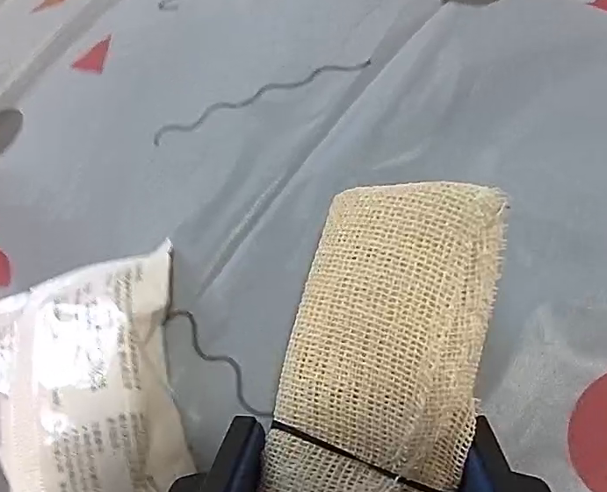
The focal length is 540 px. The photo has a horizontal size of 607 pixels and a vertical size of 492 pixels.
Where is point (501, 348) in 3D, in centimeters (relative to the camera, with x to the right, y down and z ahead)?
(5.3, 2.8, 13.7)

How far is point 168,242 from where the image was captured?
181 millimetres

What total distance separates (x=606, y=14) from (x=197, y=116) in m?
0.173

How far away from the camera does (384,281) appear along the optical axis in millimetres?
106

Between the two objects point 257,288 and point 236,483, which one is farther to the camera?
point 257,288

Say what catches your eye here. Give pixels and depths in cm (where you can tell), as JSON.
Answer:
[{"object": "beige mesh cloth roll", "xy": [388, 340]}, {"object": "white printed packet", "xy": [81, 402], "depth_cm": 13.3}, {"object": "patterned tablecloth", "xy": [458, 93], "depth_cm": 18.0}]

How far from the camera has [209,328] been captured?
16.3 cm

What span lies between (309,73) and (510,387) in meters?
0.136

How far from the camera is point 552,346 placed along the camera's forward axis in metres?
0.134

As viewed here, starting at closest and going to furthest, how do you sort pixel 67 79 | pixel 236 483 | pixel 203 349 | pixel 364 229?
1. pixel 236 483
2. pixel 364 229
3. pixel 203 349
4. pixel 67 79

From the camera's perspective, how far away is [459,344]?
0.099 meters

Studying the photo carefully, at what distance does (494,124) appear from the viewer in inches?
6.73

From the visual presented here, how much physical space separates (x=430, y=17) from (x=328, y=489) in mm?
181

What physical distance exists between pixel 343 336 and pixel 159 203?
110 mm

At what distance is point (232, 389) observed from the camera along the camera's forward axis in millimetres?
152

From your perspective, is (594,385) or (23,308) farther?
(23,308)

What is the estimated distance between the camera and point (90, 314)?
0.498ft

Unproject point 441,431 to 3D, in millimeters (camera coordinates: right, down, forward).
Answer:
(26, 36, 96)
